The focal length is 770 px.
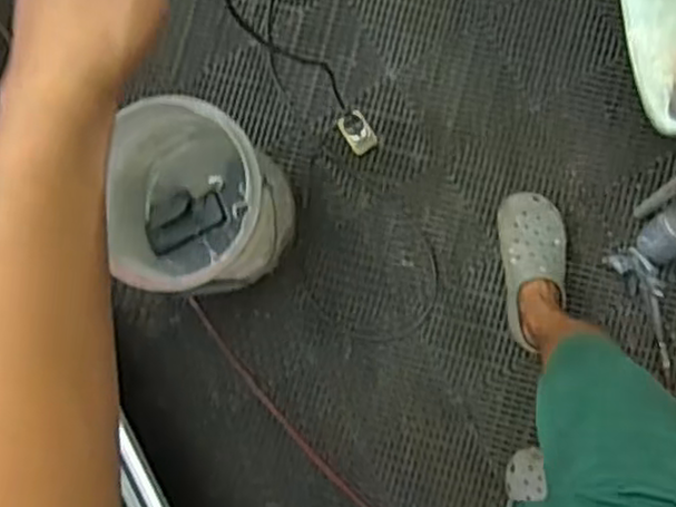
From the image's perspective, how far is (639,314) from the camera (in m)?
1.33

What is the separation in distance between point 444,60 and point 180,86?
52.6 centimetres

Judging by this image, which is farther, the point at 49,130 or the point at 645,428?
the point at 645,428

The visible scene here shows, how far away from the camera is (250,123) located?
1.57 m

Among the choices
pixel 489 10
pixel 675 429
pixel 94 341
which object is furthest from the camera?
pixel 489 10

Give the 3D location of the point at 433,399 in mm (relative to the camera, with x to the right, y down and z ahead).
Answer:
(182, 274, 1441)

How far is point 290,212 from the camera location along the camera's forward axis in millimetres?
1415

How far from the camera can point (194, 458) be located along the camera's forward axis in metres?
1.54

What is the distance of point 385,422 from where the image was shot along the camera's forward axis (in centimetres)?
146.4

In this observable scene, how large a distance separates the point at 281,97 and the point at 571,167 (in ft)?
1.91

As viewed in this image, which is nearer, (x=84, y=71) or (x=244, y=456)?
(x=84, y=71)

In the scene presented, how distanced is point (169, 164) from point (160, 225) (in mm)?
113

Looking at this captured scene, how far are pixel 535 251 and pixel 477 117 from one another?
1.019 ft

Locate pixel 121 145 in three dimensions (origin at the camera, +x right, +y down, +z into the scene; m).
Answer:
(-0.344, -0.175, 1.330)

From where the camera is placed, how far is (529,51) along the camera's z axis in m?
1.46

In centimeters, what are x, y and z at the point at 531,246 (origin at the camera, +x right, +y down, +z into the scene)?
(33.7, -1.2, 131.3)

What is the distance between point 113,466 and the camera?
350mm

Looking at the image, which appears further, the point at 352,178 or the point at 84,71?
the point at 352,178

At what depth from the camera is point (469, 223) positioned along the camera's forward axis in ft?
4.77

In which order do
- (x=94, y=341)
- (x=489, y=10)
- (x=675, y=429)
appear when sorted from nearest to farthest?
(x=94, y=341)
(x=675, y=429)
(x=489, y=10)

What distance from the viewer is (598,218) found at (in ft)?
4.59

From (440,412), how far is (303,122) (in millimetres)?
619

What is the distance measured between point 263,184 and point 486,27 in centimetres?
56.8
